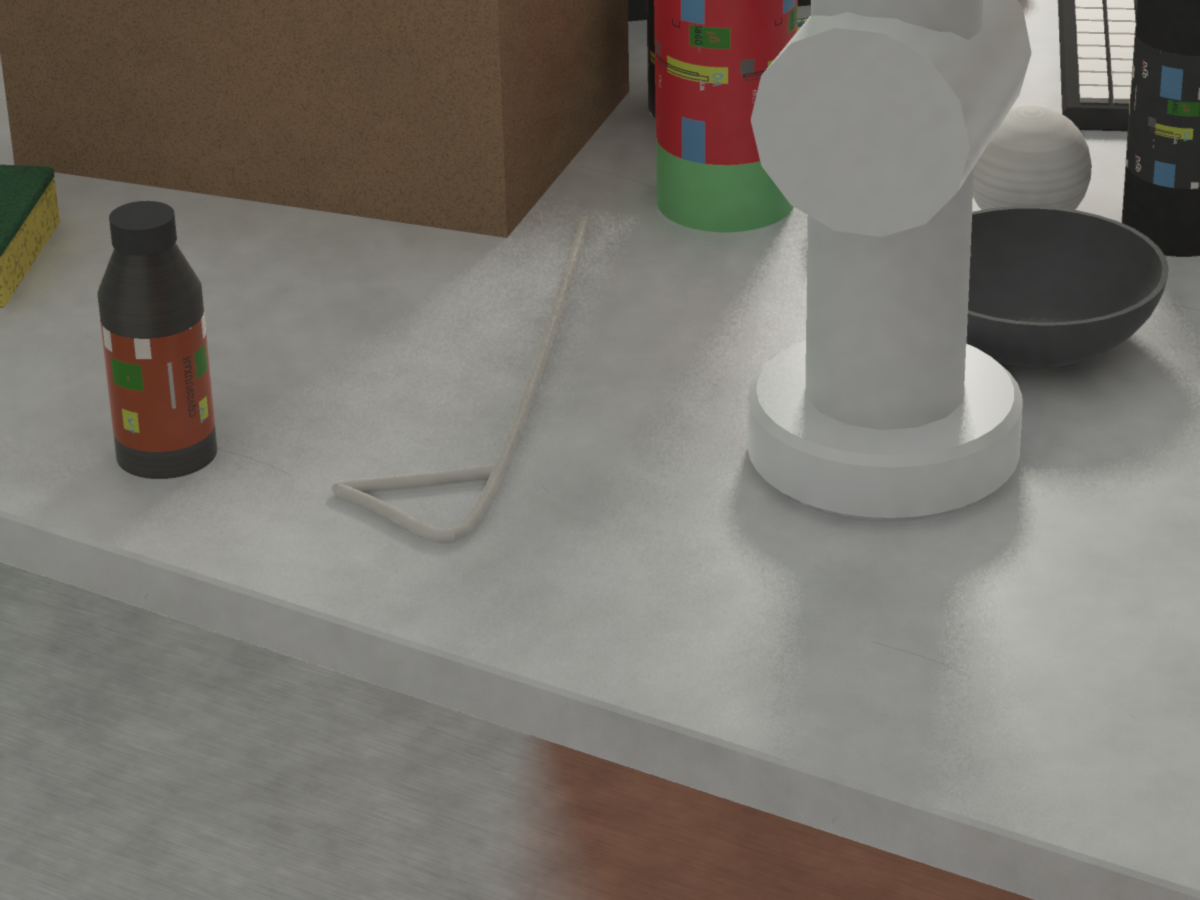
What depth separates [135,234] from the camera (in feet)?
4.721

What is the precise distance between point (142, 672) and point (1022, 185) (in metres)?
1.386

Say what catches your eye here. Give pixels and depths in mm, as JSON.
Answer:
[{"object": "bottle", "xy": [155, 347], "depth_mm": 1459}, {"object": "bowl", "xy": [1058, 284], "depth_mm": 1624}]

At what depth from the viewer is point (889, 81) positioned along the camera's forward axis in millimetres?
1344

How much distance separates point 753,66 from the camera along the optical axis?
1657 mm

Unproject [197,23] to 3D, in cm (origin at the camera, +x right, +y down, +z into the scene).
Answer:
(-21.7, -23.0, 170.4)

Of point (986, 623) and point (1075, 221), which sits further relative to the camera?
point (1075, 221)

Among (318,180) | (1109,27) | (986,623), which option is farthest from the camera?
(1109,27)

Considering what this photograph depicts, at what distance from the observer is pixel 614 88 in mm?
1838

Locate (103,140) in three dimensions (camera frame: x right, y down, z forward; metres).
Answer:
(-0.277, -0.173, 1.764)

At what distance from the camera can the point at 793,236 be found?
1.699 metres

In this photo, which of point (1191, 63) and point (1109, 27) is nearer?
point (1191, 63)

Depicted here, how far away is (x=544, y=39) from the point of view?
1711 millimetres

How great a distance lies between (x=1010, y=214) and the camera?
1.627 m

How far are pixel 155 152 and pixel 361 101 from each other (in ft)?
0.448

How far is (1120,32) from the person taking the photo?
6.177 ft

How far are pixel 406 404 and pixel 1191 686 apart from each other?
426mm

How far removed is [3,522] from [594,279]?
355mm
